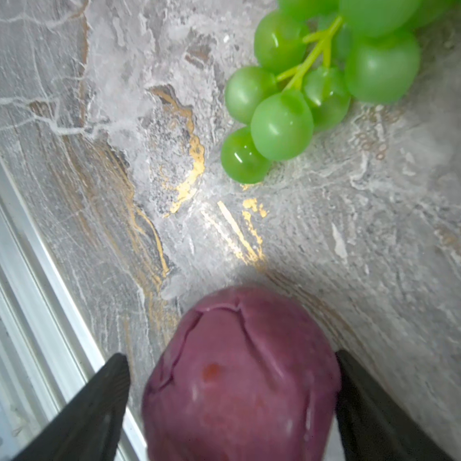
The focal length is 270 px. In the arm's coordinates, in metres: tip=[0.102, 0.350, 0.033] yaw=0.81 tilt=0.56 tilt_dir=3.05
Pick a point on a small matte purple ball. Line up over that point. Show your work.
Small matte purple ball: at (241, 378)
Going straight down, the gripper lands at: (241, 339)
Gap right in the image: about 0.014 m
Gap up in the image: about 0.014 m (measured in the arm's xy plane; from this camera angle, the point appears below the landing spot)
Image right, in the arm's axes = (cos(yaw), sin(yaw)) = (cos(0.81), sin(0.81)) = (0.689, 0.724)
Image up, in the arm's axes = (-sin(yaw), cos(yaw)) = (-0.724, 0.689)
Move = gap right * image right + gap up * image up = 0.014 * (0.689, 0.724) + 0.014 * (-0.724, 0.689) = (0.000, 0.020) m
Goal = tip + move = (0.102, 0.350) + (0.000, 0.020) = (0.102, 0.370) m
Length of the move = sqrt(0.000^2 + 0.020^2) = 0.02000 m
Lined up already (within 0.02 m)? 0.02000 >= 0.02, so no
